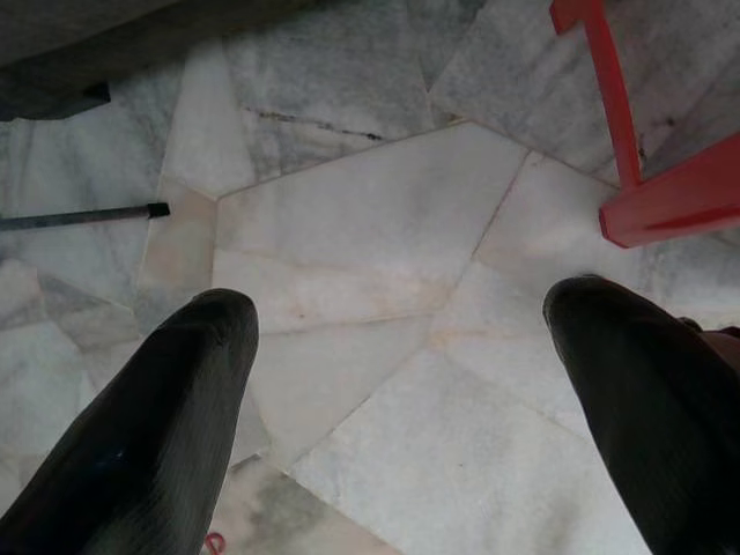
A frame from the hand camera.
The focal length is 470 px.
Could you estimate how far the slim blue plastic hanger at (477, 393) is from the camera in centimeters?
no slim blue plastic hanger in view

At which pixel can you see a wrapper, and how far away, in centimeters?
not visible

